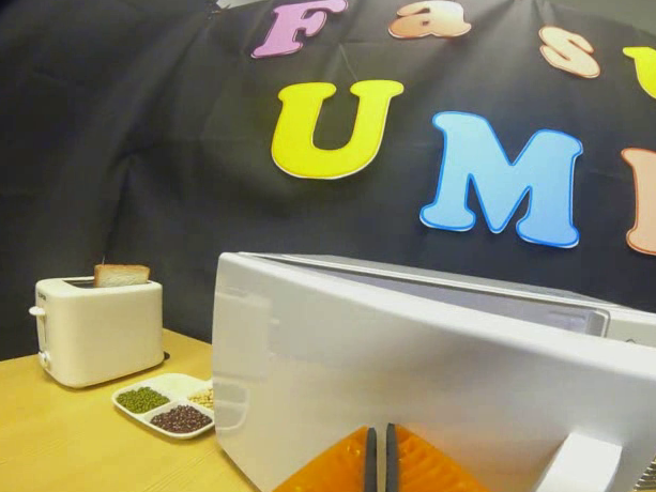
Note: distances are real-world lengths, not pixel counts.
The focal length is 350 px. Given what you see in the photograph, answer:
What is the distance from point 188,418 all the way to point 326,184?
582 mm

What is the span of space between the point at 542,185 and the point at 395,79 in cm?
44.9

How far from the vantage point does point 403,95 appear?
2.439ft

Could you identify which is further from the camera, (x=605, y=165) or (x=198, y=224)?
(x=198, y=224)

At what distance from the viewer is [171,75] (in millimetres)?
943

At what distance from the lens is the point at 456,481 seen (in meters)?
0.08

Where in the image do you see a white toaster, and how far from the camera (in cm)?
[97,331], 42.4 cm

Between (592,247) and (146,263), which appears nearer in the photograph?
(592,247)

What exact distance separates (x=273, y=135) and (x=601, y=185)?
0.76 meters

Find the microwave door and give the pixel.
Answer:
[440, 384]

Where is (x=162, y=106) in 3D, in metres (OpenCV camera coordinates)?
(-0.530, -0.508, 0.927)

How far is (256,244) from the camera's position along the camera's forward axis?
0.79 metres

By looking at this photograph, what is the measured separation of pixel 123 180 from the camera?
2.930 ft

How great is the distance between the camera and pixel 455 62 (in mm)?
724

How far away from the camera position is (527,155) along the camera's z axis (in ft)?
2.07

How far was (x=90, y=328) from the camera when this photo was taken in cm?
41.1

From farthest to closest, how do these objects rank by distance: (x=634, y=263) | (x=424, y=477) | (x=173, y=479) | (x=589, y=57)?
(x=589, y=57)
(x=634, y=263)
(x=173, y=479)
(x=424, y=477)

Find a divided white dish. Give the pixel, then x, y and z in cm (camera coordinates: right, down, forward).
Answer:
[167, 405], at (-22.3, 22.8, 38.4)

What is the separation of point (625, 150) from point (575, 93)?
20.2 cm

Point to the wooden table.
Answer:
(44, 470)

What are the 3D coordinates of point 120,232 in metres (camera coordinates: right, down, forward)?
(-0.602, -0.065, 0.888)
